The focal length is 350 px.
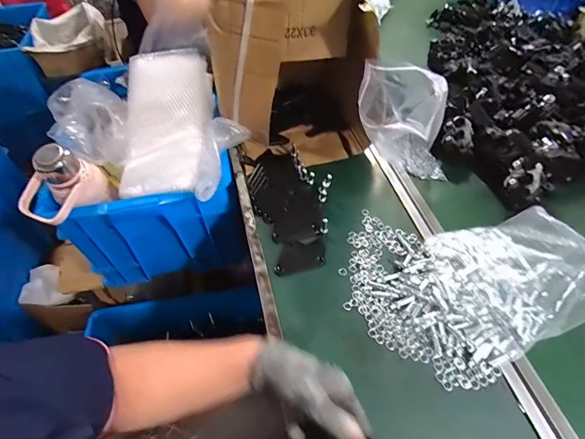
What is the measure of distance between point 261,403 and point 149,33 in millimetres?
792

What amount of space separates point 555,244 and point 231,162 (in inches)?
21.55

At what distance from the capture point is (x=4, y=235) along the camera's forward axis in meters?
1.05

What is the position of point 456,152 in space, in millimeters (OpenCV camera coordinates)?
(312, -128, 692)

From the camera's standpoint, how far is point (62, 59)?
1.42 meters

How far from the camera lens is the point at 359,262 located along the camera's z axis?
574 mm

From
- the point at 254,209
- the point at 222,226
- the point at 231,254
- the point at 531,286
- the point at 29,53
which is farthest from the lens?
the point at 29,53

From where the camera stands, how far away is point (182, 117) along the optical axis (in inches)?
26.00

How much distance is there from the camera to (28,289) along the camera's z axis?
39.11 inches

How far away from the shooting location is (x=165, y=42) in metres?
0.79

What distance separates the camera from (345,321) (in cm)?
51.7

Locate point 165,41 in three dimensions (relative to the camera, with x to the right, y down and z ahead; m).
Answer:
(-0.297, -0.414, 0.786)

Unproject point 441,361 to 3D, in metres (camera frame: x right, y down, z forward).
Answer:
(0.196, 0.189, 0.478)

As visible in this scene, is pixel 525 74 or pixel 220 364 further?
pixel 525 74

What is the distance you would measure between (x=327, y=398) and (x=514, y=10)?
125.0 centimetres

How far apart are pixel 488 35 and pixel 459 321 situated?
0.81 meters

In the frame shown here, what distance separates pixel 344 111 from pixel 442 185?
28.8cm

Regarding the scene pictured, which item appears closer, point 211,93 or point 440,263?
point 440,263

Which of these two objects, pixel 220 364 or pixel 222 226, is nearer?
pixel 220 364

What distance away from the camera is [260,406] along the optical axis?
1.759ft

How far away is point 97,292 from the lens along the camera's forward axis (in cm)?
104.2

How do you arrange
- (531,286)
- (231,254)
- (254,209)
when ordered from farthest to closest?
(231,254), (254,209), (531,286)

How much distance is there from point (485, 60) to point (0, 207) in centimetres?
141.4
